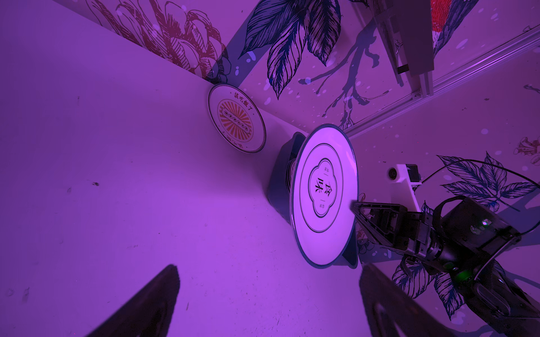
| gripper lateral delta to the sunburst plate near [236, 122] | 7.5 cm to the left |
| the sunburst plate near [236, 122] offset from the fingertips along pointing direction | 40.7 cm |
